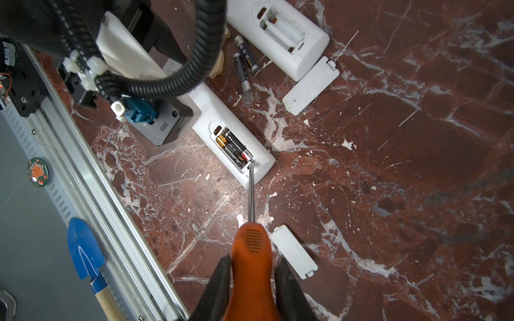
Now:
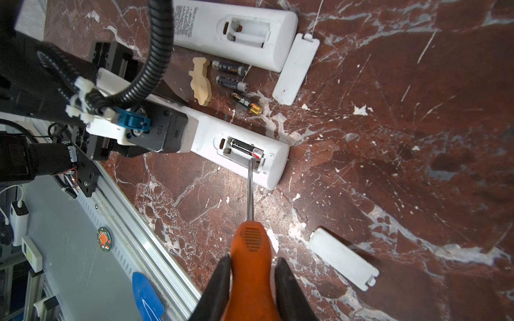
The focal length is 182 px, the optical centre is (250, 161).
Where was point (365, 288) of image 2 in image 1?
[304, 277]
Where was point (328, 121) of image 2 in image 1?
[320, 142]
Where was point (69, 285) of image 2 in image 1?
out of view
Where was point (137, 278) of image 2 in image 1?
[77, 225]
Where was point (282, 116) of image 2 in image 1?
[284, 122]
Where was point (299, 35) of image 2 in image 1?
[325, 58]
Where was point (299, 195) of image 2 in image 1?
[276, 194]
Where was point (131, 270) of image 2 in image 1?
[70, 214]
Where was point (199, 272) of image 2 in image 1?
[156, 235]
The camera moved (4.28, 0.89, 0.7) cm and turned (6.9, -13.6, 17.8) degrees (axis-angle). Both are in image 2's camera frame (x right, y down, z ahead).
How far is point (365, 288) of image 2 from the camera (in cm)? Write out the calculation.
Match in image 1: (304, 277)
Lens distortion: small, but non-square pixels can throw off triangulation
Depth ≈ 16.7 cm
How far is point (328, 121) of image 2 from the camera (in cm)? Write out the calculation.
Match in image 1: (320, 142)
Lens distortion: small
Without the rotation = (320, 142) rotated by (-6.9, 13.6, -17.8) degrees = (366, 133)
Shift in x = 366 - 328 = 38 px
Pixels from centre = 366 - 250 = 116 px
Depth = (focal length × move right - pixels from centre × move ahead) / shift = (182 × 4.28 - 116 × 0.7) / 38 = (778.96 - 81.2) / 38 = 697.76 / 38 = 18.4 cm
